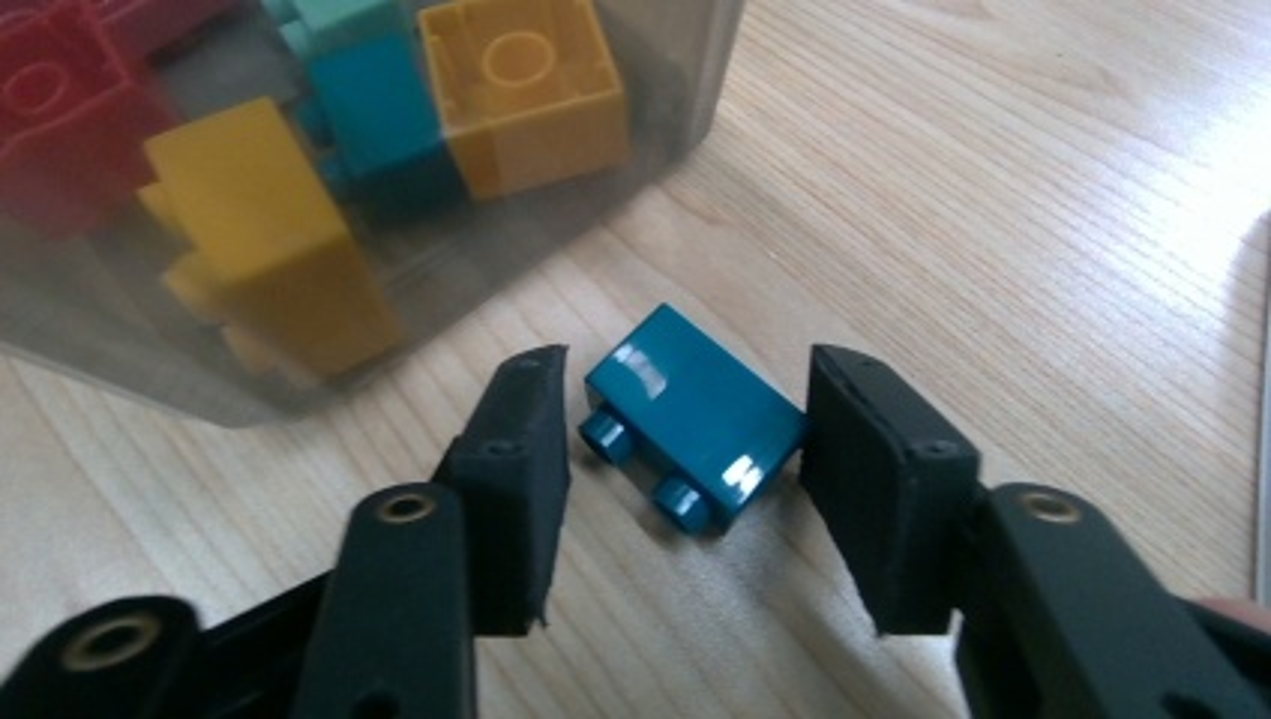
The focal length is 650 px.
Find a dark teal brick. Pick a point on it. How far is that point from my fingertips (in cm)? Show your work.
Where the fingertips would meet: at (685, 397), depth ≈ 11.2 cm
Dark teal brick: at (690, 411), depth ≈ 8.8 cm
Ahead = object depth - fingertip depth = 8.8 - 11.2 = -2.4 cm
Right of the fingertips ≈ -0.1 cm
Down from the fingertips ≈ 0.1 cm
Straight-line distance = √(ahead² + right² + down²) = √((-2.4)² + (-0.1)² + 0.1²) = 2.4 cm
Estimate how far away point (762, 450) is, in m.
0.086
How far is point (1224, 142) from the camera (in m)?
0.140
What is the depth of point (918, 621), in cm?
7.3
